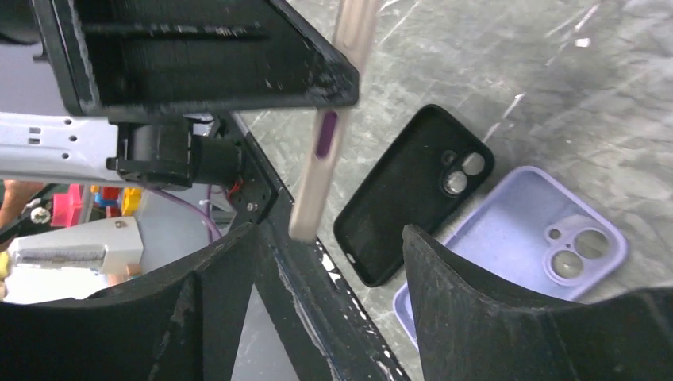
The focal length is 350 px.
Prompt: So how far is the beige case at (x=356, y=21) from the black case at (x=400, y=198)?
A. 11 cm
B. 19 cm
C. 7 cm
Response: B. 19 cm

Prompt: I'm trying to tell which is farther from the camera, the lilac case at (x=533, y=234) or the black case at (x=400, y=198).
A. the lilac case
B. the black case
Response: B. the black case

Prompt: Along its longest axis, how long is the black case at (x=400, y=198)?
A. 25 cm
B. 9 cm
C. 15 cm
D. 6 cm
Response: C. 15 cm

Prompt: How far away does the beige case at (x=356, y=21) sit from the point where this was shot?
A. 12 cm
B. 23 cm
C. 6 cm
Response: A. 12 cm

